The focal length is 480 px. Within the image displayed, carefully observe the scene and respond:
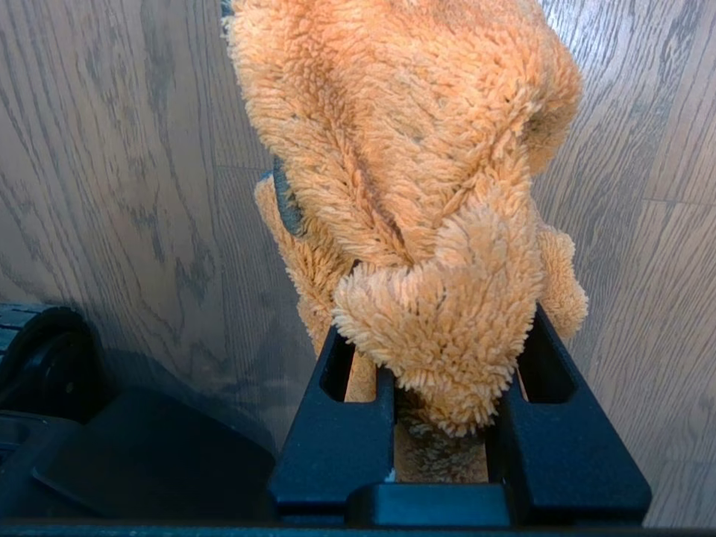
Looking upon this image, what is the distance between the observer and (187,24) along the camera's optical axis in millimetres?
353

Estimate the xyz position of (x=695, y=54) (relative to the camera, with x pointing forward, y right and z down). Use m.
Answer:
(0.321, 0.239, -0.152)

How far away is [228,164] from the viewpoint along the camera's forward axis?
1.322 feet

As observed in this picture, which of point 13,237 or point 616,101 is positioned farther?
point 13,237

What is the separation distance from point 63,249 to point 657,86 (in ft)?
1.66

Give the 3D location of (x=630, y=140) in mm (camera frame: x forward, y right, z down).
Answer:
(347, 206, -97)

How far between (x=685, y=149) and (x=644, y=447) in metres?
0.30

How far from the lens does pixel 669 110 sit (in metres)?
0.34

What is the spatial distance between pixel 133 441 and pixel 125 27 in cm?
33.6

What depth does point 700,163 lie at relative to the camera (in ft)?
1.15

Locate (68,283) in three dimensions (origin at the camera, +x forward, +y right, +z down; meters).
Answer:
(0.461, -0.265, 0.014)

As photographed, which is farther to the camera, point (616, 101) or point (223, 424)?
point (223, 424)

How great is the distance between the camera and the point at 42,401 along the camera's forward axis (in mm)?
431

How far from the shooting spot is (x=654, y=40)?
0.32 meters

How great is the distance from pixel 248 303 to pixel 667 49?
386 mm

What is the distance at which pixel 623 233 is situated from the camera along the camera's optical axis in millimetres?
375

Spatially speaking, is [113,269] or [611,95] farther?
[113,269]

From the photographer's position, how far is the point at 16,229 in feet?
1.45

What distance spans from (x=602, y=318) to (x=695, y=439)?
181mm

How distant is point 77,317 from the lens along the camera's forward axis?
1.551 ft

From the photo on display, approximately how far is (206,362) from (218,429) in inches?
3.06
